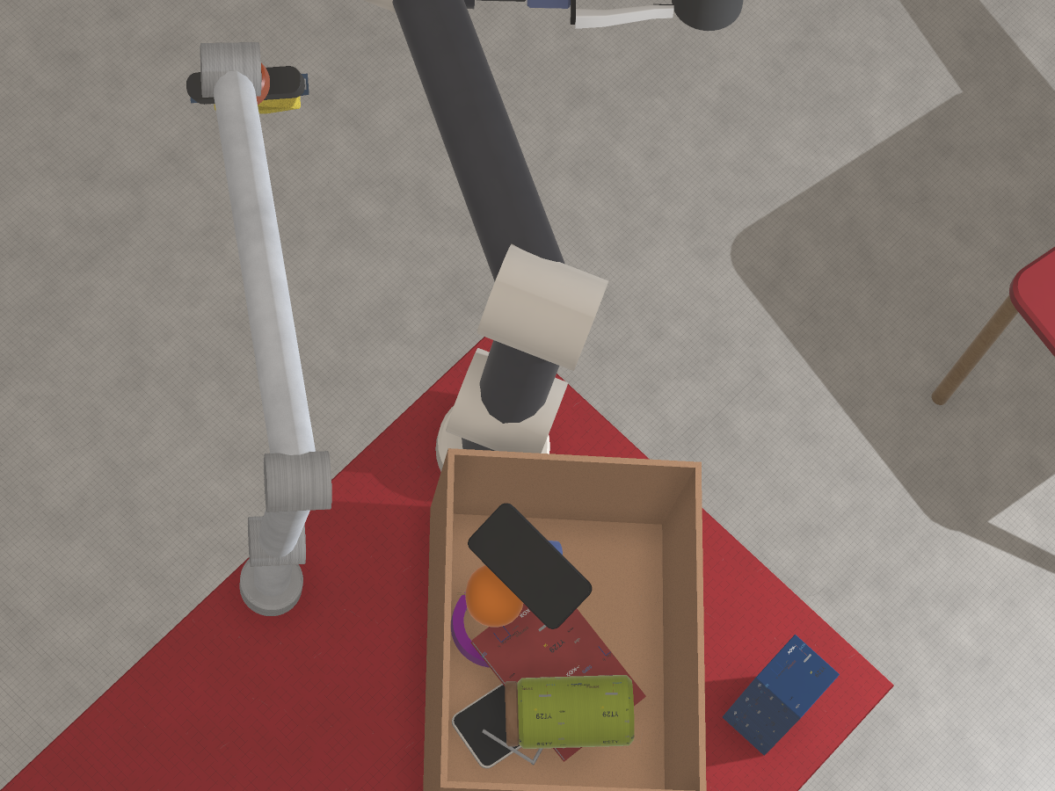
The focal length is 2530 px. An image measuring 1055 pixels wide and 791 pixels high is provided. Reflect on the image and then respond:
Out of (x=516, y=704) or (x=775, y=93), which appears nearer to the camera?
(x=516, y=704)

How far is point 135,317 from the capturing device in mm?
4112

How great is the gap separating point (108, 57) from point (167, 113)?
144mm

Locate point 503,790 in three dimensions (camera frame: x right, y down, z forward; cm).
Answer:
(-2.7, 44.0, 281.5)

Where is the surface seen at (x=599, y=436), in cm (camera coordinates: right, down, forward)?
(9.1, 5.2, 321.5)

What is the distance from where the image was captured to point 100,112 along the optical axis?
4235mm

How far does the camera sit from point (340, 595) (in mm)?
3096

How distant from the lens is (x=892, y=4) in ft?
14.805

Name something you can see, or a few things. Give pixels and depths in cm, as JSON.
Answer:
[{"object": "box", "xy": [780, 694], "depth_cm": 292.1}, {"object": "jar", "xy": [570, 712], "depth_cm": 295.0}]

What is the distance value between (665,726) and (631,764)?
0.203 ft

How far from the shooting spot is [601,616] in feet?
10.260

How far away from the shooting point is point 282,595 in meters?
3.051

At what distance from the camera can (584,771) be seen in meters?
3.054

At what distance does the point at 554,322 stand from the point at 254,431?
54.42 inches

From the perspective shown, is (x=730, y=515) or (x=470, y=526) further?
(x=730, y=515)

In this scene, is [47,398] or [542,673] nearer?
[542,673]

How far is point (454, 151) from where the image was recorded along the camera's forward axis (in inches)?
114.29

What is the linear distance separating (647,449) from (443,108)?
1324mm
